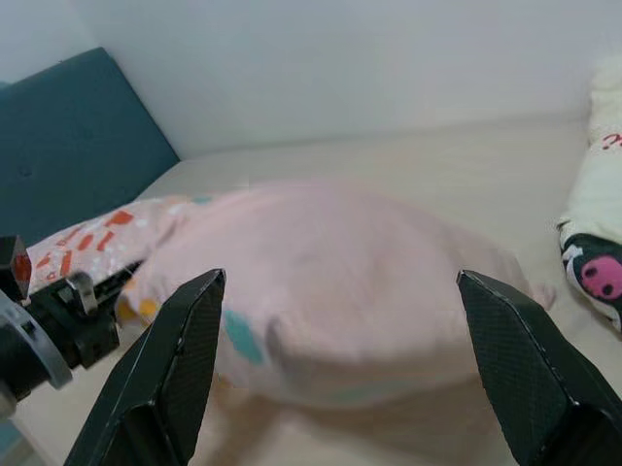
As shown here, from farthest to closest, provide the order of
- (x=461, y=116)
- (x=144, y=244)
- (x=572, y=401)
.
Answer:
(x=461, y=116), (x=144, y=244), (x=572, y=401)

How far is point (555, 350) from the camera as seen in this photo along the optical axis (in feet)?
0.24

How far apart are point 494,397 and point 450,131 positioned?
83.4cm

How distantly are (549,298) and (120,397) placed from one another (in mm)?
506

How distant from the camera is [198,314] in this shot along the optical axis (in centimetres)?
8.9

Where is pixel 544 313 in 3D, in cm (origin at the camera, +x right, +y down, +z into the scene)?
(5.0, 1.8, 8.5)

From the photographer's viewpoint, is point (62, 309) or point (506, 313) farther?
point (62, 309)

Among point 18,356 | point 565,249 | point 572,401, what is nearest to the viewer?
point 572,401

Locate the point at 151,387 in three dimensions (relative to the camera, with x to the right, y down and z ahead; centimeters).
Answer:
(-2.8, 2.8, 6.8)

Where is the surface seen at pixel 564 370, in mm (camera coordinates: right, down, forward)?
(45, 26, 71)

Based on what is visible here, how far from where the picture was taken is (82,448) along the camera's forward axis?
6.2cm

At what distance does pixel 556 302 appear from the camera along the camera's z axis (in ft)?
1.50

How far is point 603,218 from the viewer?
464mm

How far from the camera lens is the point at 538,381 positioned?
74 mm

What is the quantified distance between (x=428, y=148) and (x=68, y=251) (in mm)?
733

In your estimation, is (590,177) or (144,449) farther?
(590,177)

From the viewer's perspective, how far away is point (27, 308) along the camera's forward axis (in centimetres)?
24.4

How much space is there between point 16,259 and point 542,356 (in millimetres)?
262

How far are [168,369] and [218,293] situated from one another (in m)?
0.04

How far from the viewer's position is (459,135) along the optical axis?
33.23 inches

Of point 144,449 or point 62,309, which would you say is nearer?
point 144,449

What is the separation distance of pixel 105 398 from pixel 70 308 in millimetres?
227

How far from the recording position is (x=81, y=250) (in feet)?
1.18
